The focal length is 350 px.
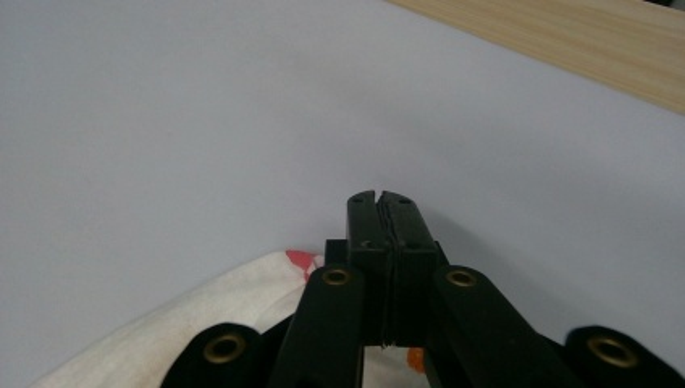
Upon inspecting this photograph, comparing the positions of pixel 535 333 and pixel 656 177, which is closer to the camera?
pixel 535 333

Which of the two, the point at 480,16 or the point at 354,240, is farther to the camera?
the point at 480,16

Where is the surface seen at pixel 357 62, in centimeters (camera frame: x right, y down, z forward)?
(0.8, -6.5, 17.3)

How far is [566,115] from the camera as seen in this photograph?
0.143m

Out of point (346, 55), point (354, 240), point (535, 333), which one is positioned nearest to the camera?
point (535, 333)

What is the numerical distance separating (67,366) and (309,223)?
0.315 feet

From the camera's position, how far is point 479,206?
0.130 metres

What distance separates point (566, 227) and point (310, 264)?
90 millimetres

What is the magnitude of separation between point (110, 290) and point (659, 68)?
27.0 centimetres

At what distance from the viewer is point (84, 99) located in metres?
0.187

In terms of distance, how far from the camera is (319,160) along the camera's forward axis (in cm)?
14.9

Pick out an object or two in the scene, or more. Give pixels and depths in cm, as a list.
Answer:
- wooden strip [566, 41]: 19.2 cm

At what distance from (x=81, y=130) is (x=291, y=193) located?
0.121 m

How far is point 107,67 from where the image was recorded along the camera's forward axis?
7.78 inches

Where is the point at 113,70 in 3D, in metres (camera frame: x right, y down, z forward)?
(-0.128, -0.069, 0.196)

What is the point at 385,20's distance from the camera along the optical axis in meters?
0.185

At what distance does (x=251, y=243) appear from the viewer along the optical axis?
0.135 m

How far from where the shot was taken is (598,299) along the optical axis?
0.110m
